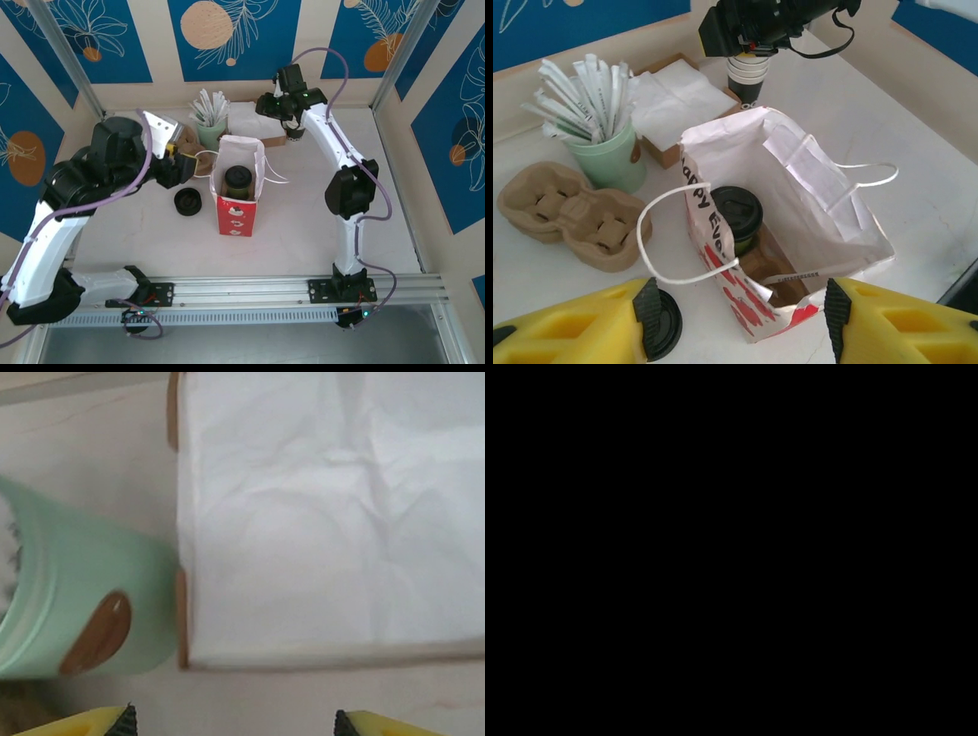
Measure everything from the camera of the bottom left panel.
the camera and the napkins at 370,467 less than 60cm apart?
yes
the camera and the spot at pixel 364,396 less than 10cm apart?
no
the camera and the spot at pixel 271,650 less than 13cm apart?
no
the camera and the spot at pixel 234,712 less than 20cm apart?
no
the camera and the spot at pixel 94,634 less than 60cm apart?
yes
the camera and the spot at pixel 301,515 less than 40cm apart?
yes
